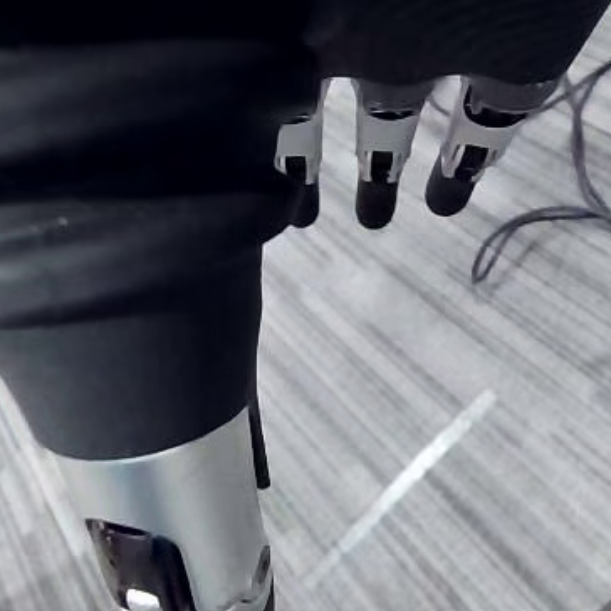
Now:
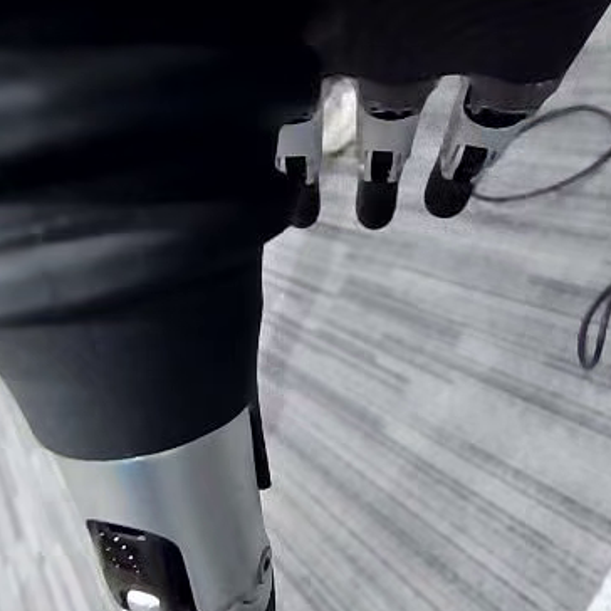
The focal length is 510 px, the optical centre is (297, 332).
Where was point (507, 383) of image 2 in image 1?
[410, 282]
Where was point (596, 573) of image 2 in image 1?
[432, 431]
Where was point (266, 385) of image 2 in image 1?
hidden
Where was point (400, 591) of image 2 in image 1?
[282, 426]
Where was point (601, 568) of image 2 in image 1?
[437, 428]
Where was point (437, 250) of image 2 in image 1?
hidden
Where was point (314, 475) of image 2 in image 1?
hidden
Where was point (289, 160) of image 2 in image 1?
on the gripper
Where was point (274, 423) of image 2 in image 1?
hidden
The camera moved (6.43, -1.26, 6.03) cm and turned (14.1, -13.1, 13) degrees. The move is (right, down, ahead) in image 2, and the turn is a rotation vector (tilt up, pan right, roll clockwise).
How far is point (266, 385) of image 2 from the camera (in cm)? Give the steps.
Match in image 1: hidden, so can't triangulate
Depth ~ 84.9 cm
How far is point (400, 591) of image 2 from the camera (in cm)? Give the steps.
Match in image 1: (282, 426)
Lens distortion: small
With the camera's turn undone = (282, 426) rotated by (-14.1, 13.1, -13) degrees = (443, 556)
Parallax in x = 443 - 400 = 43 px
Pixels from centre = 443 - 297 = 146 px
Depth = (focal length * move right - pixels from centre * move ahead) / parallax = (510 * 6.43 - 146 * 6.03) / 43 = (3279.3 - 880.38) / 43 = 2398.92 / 43 = 55.8 cm
